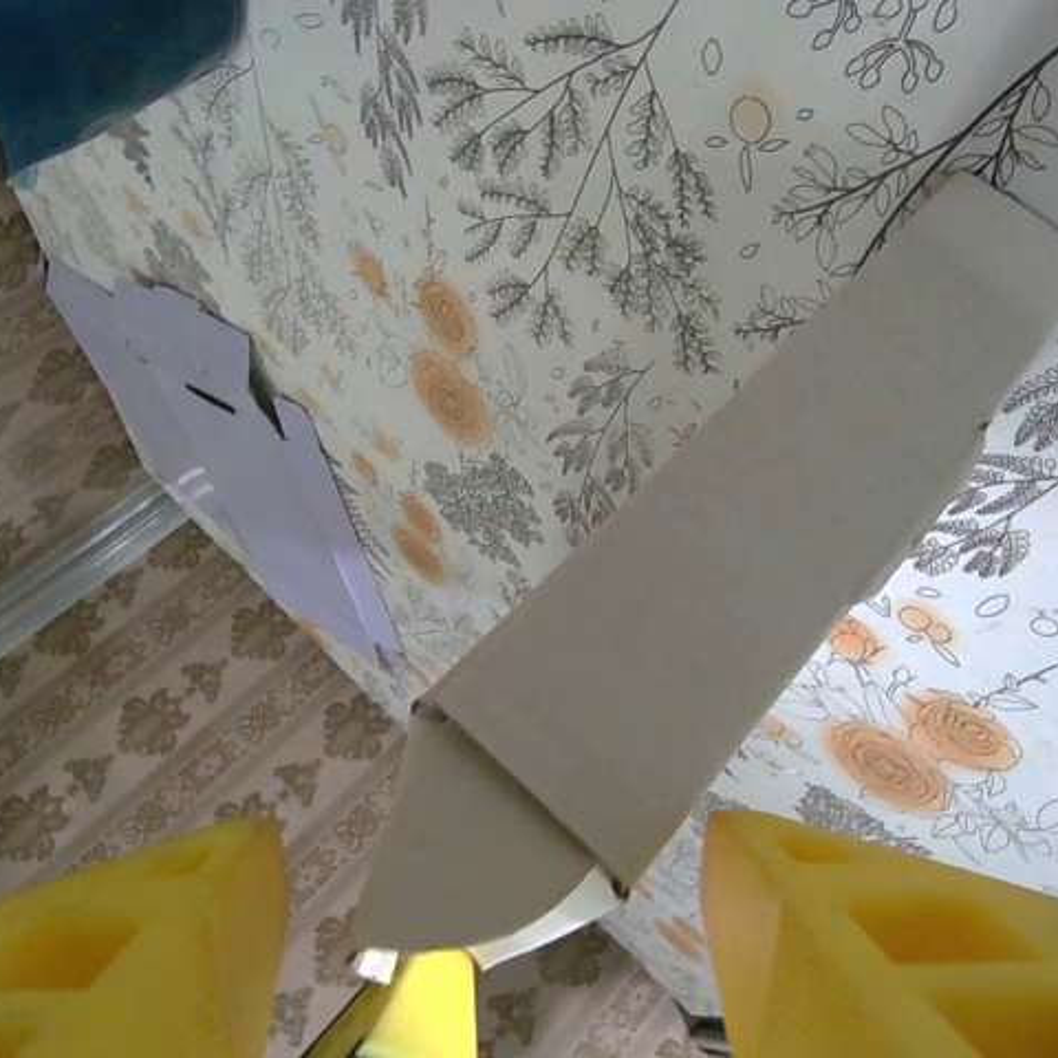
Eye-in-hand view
A hand reaching in from which edge of the photo is more likely to knock the dark blue cup, left or right?

Left

Where would the dark blue cup land, bottom or top, once the image is given a quarter-turn clockwise?

Top

